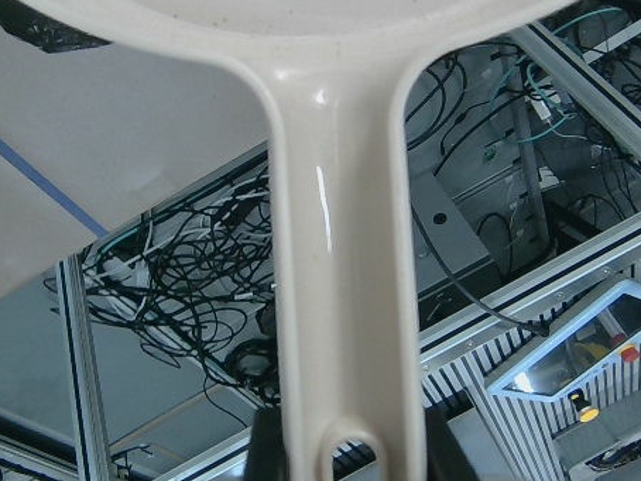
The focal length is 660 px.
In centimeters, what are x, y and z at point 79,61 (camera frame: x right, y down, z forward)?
(-19.3, -14.4, 51.5)

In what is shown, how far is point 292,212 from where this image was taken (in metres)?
0.14

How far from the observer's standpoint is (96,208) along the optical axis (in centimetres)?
62.3

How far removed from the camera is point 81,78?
20.72 inches

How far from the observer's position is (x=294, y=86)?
5.84 inches

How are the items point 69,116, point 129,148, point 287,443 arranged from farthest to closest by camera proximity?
point 129,148
point 69,116
point 287,443

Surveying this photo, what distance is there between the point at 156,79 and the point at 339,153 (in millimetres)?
447

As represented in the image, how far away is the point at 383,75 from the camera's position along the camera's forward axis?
14.8cm

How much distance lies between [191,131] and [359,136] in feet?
1.57

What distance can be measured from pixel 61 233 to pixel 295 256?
0.54 metres

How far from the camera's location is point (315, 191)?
0.484 ft

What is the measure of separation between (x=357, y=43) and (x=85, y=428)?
0.88m

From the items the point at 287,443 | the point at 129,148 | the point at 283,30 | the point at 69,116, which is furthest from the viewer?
the point at 129,148

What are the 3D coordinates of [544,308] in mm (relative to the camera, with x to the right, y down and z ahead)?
(298, 90, 891)

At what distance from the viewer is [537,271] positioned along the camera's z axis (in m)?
0.89

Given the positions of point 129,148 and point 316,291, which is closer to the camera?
point 316,291

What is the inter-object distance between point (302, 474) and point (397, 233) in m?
0.05

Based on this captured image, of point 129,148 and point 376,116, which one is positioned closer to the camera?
point 376,116

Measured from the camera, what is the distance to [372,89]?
148mm

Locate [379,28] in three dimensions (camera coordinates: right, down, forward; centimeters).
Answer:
(1.6, -5.6, 17.3)

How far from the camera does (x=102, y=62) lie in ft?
1.72

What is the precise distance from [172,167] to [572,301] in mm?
577

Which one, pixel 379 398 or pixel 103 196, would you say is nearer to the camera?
pixel 379 398
